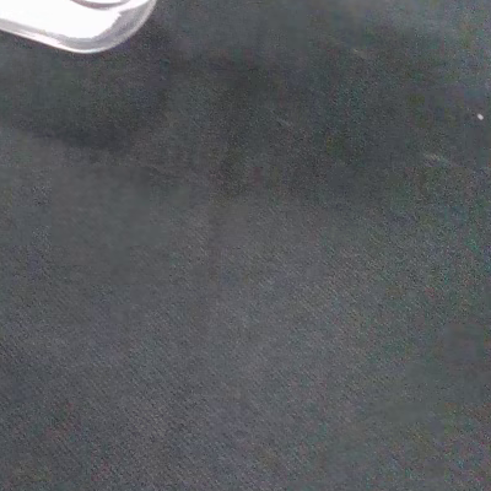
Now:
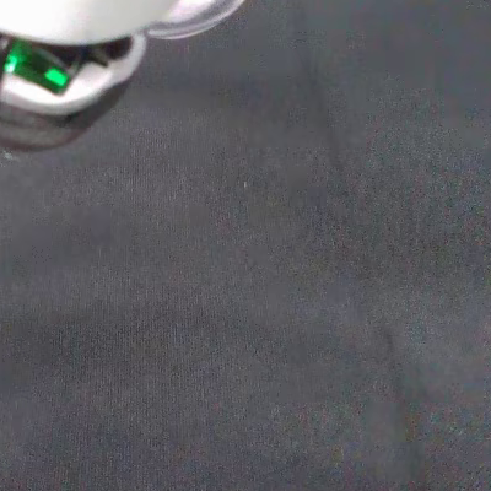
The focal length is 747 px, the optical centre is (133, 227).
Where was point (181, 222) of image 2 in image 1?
out of view
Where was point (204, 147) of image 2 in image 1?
out of view
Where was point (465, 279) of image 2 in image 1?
[361, 6]
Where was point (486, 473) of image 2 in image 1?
[298, 161]
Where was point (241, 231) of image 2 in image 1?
out of view
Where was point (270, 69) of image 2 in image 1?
out of view
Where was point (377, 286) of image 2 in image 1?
out of view
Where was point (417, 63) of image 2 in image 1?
out of view
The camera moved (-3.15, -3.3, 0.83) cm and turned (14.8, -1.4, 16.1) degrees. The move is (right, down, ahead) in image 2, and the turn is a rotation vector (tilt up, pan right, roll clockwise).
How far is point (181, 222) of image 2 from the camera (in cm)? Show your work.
Same point in image 1: out of view, so can't triangulate
Depth by eye ≈ 21.1 cm
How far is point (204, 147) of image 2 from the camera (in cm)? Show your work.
Same point in image 1: out of view, so can't triangulate
Depth by eye ≈ 23.1 cm
